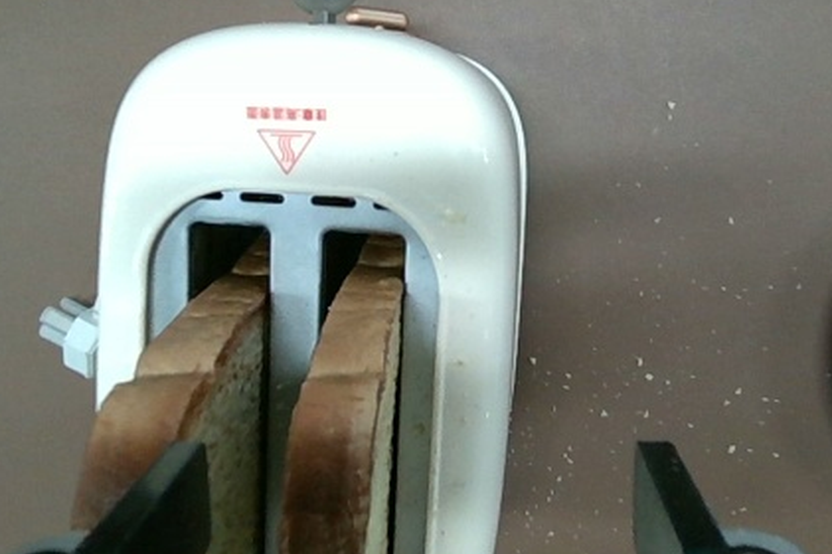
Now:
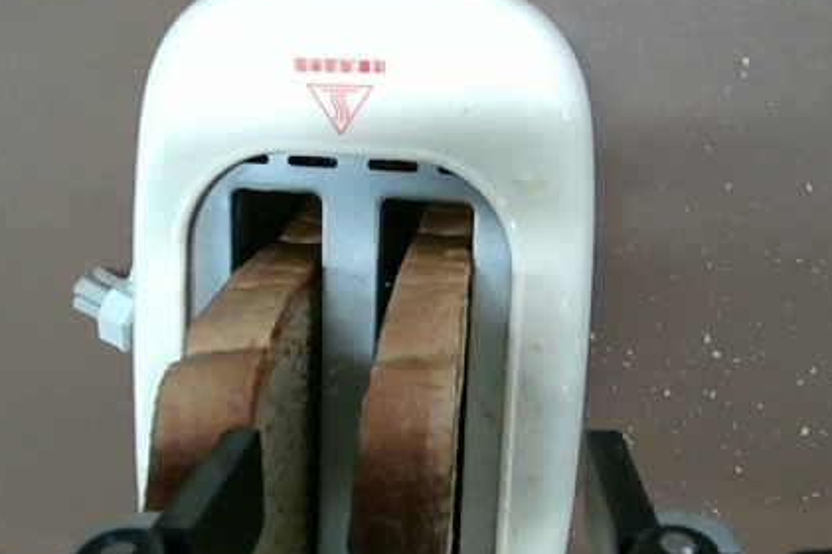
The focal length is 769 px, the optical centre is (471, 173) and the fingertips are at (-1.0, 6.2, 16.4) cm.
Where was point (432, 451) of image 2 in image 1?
[353, 454]
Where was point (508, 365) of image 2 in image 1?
[436, 380]
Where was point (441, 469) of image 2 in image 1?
[361, 470]
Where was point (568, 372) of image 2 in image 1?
[490, 387]
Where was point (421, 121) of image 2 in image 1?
[358, 163]
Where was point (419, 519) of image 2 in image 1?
[340, 514]
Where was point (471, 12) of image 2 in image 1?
[403, 68]
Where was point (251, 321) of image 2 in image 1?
[199, 347]
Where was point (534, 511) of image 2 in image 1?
[460, 513]
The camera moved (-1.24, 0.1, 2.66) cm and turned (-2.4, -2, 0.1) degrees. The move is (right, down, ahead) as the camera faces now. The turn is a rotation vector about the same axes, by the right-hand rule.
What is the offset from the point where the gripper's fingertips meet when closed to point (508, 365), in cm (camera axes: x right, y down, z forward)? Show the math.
Same point in image 1: (436, 380)
Lens distortion: small
Without the rotation = (436, 380) rotated by (2.4, 2, -0.1) degrees = (463, 346)
Shift in x = 463 - 508 = -45 px
Pixels from centre = 463 - 471 = -8 px
Depth = (focal length * move right - pixels from centre * move ahead) / shift = (769 * (-1.24) - (-8) * 2.66) / (-45) = (-953.56 - (-21.28)) / (-45) = -932.28 / (-45) = 20.7 cm
Right of the camera = (x - centre x) * depth / focal length = (508 - 471) * 20.7 / 769 = 1.0 cm
Down from the camera = (y - centre y) * depth / focal length = (365 - 173) * 20.7 / 769 = 5.2 cm
Offset = (right, down, depth) - fingertips = (1.0, 5.2, 20.7) - (-1.0, 6.2, 16.4) = (2.0, -1.0, 4.3) cm
If I closed now, would that point be between the fingertips? no
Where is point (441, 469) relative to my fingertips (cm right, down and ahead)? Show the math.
Same point in image 1: (361, 470)
Lens distortion: small
Without the rotation = (361, 470) rotated by (2.4, 2, -0.1) degrees = (390, 433)
Shift in x = 390 - 441 = -51 px
Pixels from centre = 390 - 471 = -81 px
Depth = (focal length * move right - pixels from centre * move ahead) / shift = (769 * (-1.24) - (-81) * 2.66) / (-51) = (-953.56 - (-215.46)) / (-51) = -738.1 / (-51) = 14.5 cm
Right of the camera = (x - centre x) * depth / focal length = (441 - 471) * 14.5 / 769 = -0.6 cm
Down from the camera = (y - centre y) * depth / focal length = (469 - 173) * 14.5 / 769 = 5.6 cm
Offset = (right, down, depth) - fingertips = (-0.6, 5.6, 14.5) - (-1.0, 6.2, 16.4) = (0.4, -0.6, -1.9) cm
If I closed now, would that point be between the fingertips? yes
